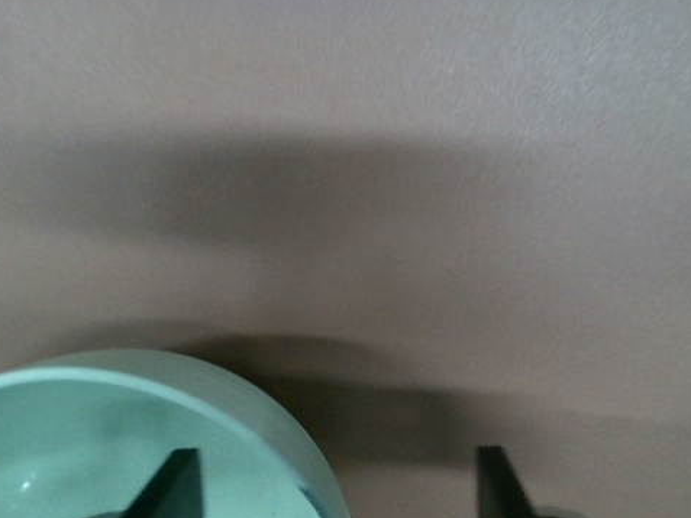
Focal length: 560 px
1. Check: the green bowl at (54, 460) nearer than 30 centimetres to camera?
yes
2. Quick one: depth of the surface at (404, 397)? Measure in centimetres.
18.6
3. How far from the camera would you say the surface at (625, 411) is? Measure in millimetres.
177
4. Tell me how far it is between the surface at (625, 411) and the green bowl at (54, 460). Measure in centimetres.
19.1
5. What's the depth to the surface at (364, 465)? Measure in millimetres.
194
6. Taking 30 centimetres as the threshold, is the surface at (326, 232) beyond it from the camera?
no
